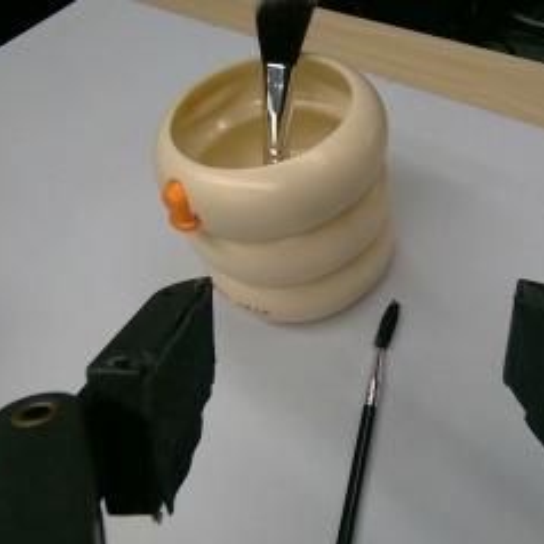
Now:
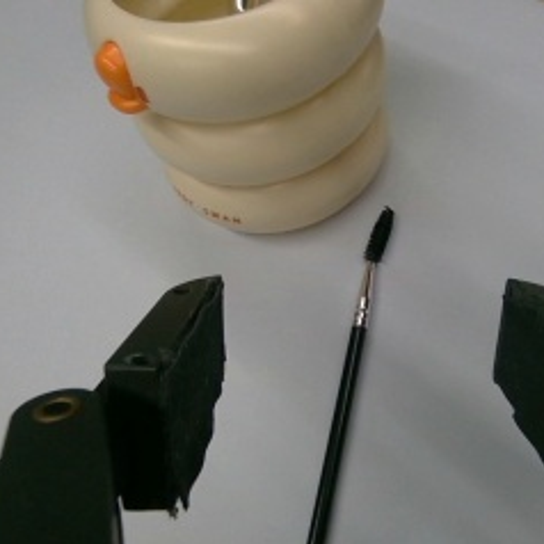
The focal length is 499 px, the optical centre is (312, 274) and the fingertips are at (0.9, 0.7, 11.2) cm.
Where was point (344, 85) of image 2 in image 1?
[357, 207]
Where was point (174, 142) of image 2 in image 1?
[219, 252]
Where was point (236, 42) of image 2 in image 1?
[273, 182]
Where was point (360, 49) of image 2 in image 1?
[370, 180]
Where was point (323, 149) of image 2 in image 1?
[339, 256]
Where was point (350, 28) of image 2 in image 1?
[361, 168]
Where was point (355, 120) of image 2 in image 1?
[366, 232]
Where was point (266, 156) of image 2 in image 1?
[292, 263]
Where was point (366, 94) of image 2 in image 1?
[375, 212]
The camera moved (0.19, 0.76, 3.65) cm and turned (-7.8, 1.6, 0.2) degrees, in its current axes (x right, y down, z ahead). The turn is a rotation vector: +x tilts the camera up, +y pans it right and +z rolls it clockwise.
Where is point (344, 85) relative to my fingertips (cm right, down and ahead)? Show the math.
Same point in image 1: (357, 207)
Lens distortion: small
With the camera's turn undone = (357, 207) rotated by (7.8, -1.6, -0.2) degrees = (344, 136)
Parallax in y = 136 - 85 = 51 px
Pixels from centre = 136 - 274 = -138 px
Depth = (focal length * move down - pixels from centre * move ahead) / parallax = (499 * 0.76 - (-138) * 3.65) / 51 = (379.24 - (-503.7)) / 51 = 882.94 / 51 = 17.3 cm
Right of the camera = (x - centre x) * depth / focal length = (344 - 312) * 17.3 / 499 = 1.1 cm
Down from the camera = (y - centre y) * depth / focal length = (85 - 274) * 17.3 / 499 = -6.6 cm
Offset = (right, down, depth) - fingertips = (1.1, -6.6, 17.3) - (0.9, 0.7, 11.2) = (0.2, -7.3, 6.1) cm
Between the fingers? no
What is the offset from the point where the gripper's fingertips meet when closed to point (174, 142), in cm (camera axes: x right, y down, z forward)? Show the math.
Same point in image 1: (219, 252)
Lens distortion: small
With the camera's turn undone = (219, 252) rotated by (7.8, -1.6, -0.2) degrees = (203, 183)
Parallax in y = 183 - 142 = 41 px
Pixels from centre = 183 - 274 = -91 px
Depth = (focal length * move down - pixels from centre * move ahead) / parallax = (499 * 0.76 - (-91) * 3.65) / 41 = (379.24 - (-332.15)) / 41 = 711.39 / 41 = 17.4 cm
Right of the camera = (x - centre x) * depth / focal length = (174 - 312) * 17.4 / 499 = -4.8 cm
Down from the camera = (y - centre y) * depth / focal length = (142 - 274) * 17.4 / 499 = -4.6 cm
Offset = (right, down, depth) - fingertips = (-4.8, -4.6, 17.4) - (0.9, 0.7, 11.2) = (-5.7, -5.3, 6.2) cm
Between the fingers? no
